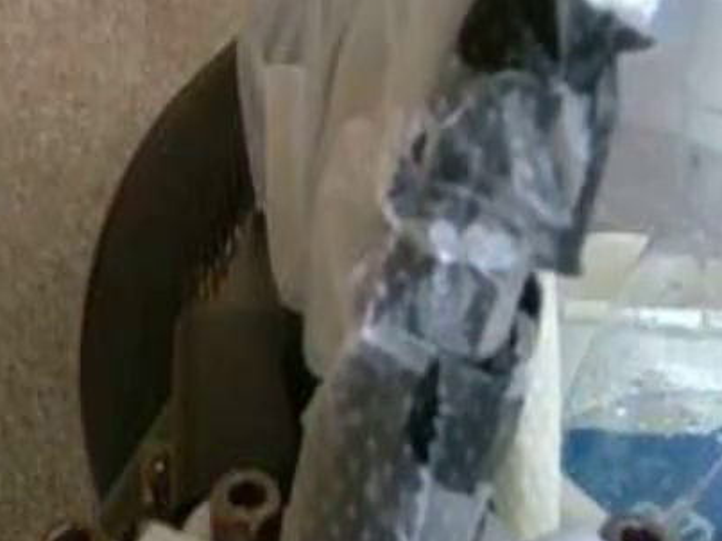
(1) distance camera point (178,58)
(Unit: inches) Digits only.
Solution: 16.1
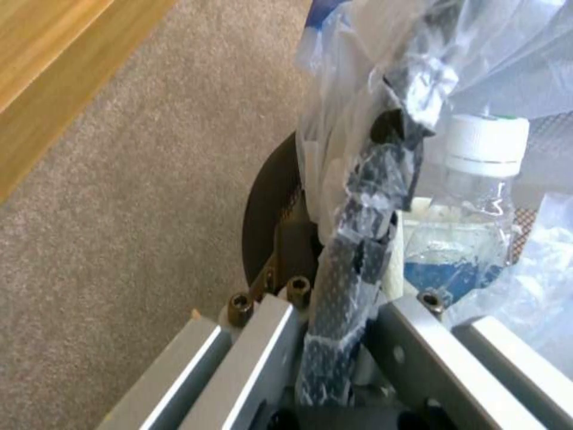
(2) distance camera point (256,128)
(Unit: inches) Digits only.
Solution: 18.7
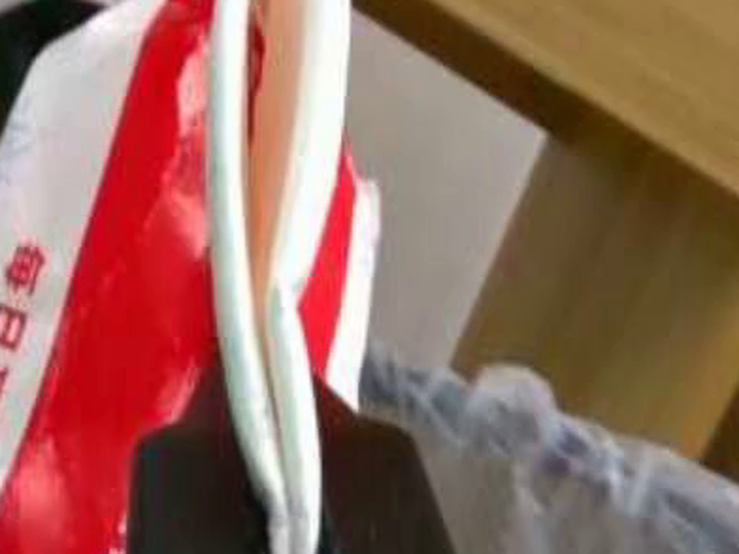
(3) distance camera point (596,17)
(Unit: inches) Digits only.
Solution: 18.0
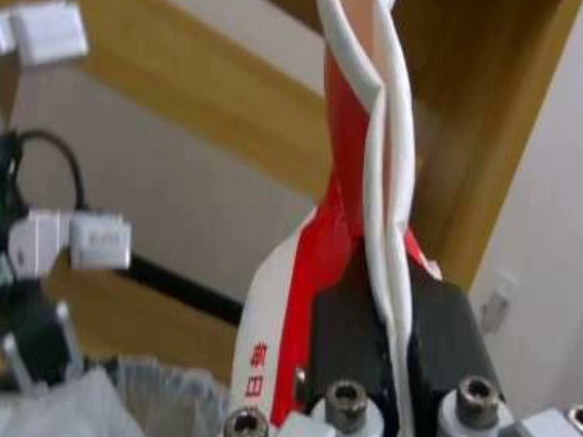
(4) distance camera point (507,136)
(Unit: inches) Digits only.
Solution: 22.5
